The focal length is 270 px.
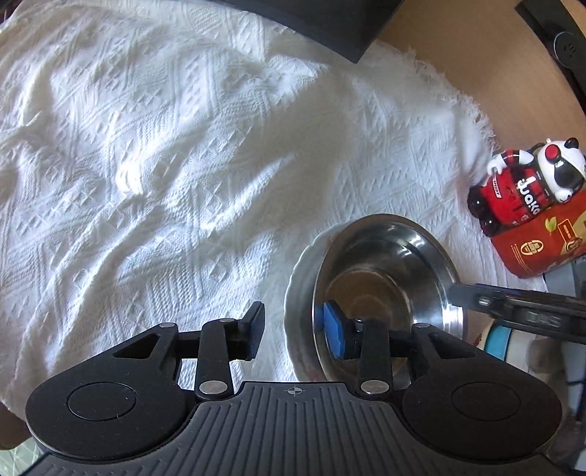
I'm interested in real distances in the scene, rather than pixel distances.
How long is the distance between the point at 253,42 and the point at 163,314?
27.9 centimetres

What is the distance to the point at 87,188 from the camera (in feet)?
0.582

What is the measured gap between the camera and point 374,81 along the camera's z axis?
1.034 ft

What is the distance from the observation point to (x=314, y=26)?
234mm

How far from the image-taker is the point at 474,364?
62 mm

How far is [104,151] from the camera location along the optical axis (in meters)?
0.188

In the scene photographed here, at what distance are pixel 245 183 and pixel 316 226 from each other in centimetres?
8.0

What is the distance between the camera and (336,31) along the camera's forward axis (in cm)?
23.3

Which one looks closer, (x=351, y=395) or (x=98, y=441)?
(x=98, y=441)

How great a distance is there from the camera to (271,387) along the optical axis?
0.062 metres

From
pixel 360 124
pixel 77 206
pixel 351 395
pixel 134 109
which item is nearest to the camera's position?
pixel 351 395

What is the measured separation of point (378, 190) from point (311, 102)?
129mm

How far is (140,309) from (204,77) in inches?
8.18

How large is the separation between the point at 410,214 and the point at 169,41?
349 mm

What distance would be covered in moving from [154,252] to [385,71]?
1.148ft

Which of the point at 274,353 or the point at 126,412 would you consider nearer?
the point at 126,412

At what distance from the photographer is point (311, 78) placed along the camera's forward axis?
252 millimetres

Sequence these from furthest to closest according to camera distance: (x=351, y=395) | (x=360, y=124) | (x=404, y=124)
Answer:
1. (x=404, y=124)
2. (x=360, y=124)
3. (x=351, y=395)

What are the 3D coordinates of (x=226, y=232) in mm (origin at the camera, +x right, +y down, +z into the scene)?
(-52, -9, 209)

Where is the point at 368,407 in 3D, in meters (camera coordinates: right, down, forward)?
(0.017, 0.038, 0.054)

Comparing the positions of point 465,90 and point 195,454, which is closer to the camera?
point 195,454

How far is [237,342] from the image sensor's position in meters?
0.099

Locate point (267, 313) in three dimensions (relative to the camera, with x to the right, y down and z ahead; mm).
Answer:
(-21, 54, 210)
